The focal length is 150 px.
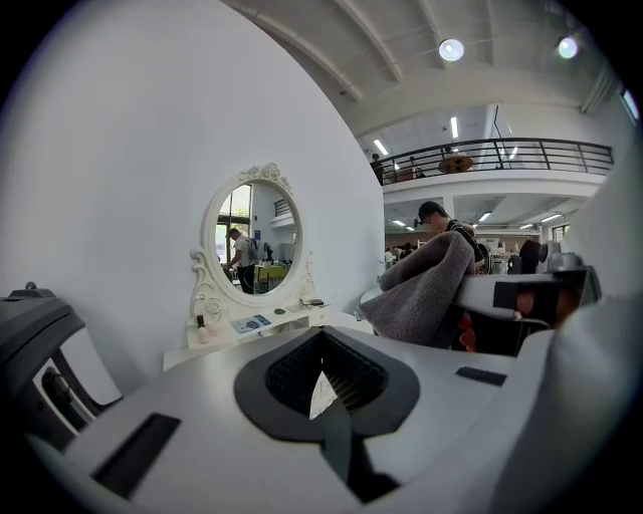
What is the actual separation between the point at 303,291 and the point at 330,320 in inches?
10.03

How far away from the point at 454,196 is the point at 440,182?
1.380ft

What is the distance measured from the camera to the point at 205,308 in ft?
1.63

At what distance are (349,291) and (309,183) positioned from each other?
2.933ft

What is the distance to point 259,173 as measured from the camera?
0.64 m

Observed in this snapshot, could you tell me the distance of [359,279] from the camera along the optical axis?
1376 millimetres

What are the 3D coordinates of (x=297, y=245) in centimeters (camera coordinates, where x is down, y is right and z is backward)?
(-5.4, -13.1, -87.2)

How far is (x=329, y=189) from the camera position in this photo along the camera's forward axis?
1043 mm

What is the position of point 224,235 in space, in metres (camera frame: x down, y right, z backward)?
(-0.081, -0.403, -0.574)

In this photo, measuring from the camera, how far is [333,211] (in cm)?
107.6

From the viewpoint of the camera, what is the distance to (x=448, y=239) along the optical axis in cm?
11.4

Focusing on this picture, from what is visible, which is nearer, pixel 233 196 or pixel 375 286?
pixel 233 196

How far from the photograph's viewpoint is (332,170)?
1071 millimetres

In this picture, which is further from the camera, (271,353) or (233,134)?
(233,134)

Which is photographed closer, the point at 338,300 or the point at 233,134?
the point at 233,134

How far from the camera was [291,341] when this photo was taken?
0.08m

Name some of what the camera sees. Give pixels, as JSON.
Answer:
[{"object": "mirror", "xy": [254, 242]}]

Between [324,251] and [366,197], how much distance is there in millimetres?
910
